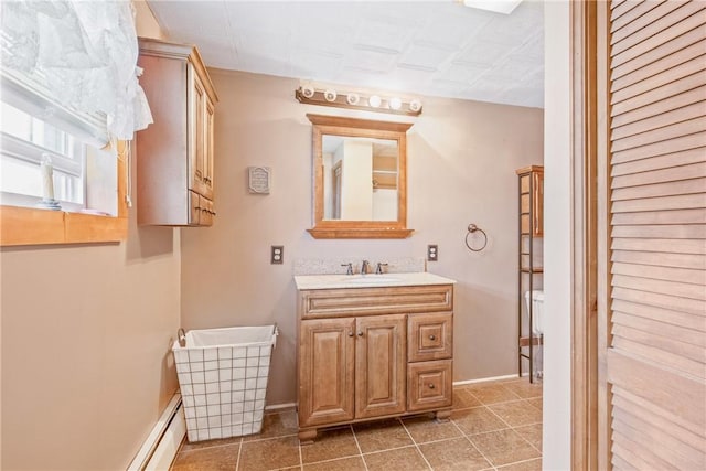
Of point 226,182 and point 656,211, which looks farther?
point 226,182

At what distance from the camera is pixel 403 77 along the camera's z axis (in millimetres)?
2305

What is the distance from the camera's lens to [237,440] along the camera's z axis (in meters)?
1.90

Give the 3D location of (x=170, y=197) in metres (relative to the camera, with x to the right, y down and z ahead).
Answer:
(-0.85, -0.18, 1.54)

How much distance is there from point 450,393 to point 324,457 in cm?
86

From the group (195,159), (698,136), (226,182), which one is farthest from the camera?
(226,182)

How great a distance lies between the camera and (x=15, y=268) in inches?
31.5

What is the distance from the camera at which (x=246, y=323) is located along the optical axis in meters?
2.23

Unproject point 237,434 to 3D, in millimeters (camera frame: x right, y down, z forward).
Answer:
(-675, 1162, 1925)

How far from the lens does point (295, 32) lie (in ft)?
5.99

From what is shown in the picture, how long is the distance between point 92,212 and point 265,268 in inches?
46.0

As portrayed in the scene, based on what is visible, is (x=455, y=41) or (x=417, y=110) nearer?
(x=455, y=41)

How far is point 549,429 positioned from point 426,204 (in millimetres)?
1787

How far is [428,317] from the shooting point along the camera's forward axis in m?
2.03

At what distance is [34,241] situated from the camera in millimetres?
838

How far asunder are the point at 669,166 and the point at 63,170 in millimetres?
1733

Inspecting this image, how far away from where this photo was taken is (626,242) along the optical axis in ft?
2.54

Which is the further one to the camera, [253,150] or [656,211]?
[253,150]

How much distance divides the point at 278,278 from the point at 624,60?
6.69 ft

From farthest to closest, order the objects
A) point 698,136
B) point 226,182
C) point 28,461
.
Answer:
point 226,182, point 28,461, point 698,136

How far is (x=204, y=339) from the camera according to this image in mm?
2115

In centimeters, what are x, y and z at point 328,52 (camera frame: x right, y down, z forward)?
(-15, -111, 200)

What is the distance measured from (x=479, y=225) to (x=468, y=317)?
74 centimetres
